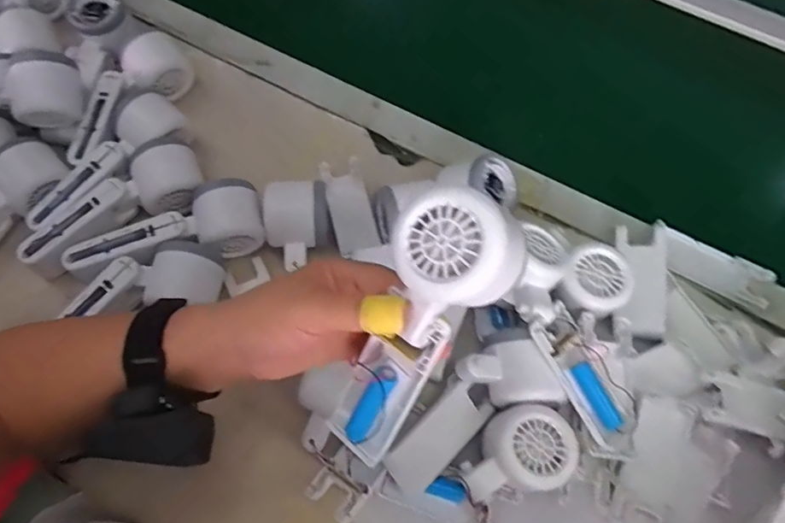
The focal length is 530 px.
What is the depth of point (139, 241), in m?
0.451
